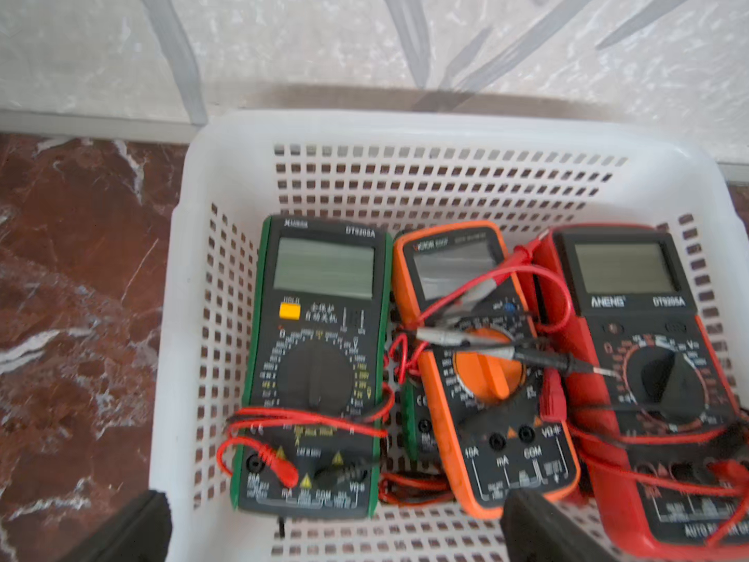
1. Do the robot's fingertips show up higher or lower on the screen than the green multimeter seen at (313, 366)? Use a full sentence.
The robot's fingertips are lower in the photo.
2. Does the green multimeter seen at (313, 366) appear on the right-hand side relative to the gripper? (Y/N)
N
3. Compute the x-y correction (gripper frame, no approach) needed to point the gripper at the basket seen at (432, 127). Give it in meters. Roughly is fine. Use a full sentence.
The gripper should go 0.06 m to the right and 0.08 m up.
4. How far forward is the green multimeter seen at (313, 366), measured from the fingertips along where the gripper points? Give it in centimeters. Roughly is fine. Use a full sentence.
The along-axis distance from the fingertips to the green multimeter seen at (313, 366) works out to 11 cm.
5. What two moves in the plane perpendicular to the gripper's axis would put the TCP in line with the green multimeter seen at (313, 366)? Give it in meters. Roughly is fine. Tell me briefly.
Shift 0.01 m to the left and 0.03 m down.
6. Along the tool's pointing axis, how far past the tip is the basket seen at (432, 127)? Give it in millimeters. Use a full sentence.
Moving straight along its axis, the tool tip reaches the level of the basket seen at (432, 127) after 188 mm.
